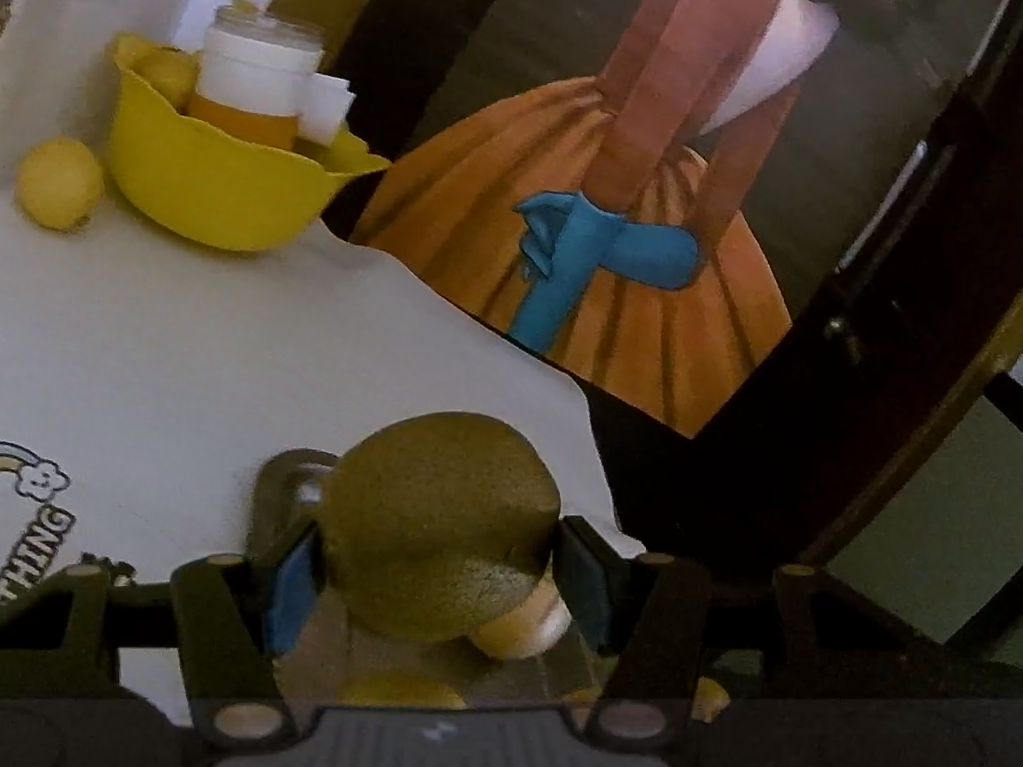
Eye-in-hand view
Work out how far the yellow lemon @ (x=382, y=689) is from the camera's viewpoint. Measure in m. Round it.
The yellow lemon @ (x=382, y=689) appears at a camera distance of 0.18m.
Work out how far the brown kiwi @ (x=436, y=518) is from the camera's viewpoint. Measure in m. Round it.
The brown kiwi @ (x=436, y=518) appears at a camera distance of 0.13m.
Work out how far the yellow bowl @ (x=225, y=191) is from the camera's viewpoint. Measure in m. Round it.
The yellow bowl @ (x=225, y=191) appears at a camera distance of 0.38m.
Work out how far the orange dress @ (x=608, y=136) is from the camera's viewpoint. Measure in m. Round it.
The orange dress @ (x=608, y=136) appears at a camera distance of 0.74m.
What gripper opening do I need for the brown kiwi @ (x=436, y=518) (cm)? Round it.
A gripper closing on the brown kiwi @ (x=436, y=518) needs an opening of about 5cm.
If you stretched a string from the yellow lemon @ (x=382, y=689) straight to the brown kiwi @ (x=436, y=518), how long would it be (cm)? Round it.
The segment joining the yellow lemon @ (x=382, y=689) and the brown kiwi @ (x=436, y=518) has a length of 9cm.
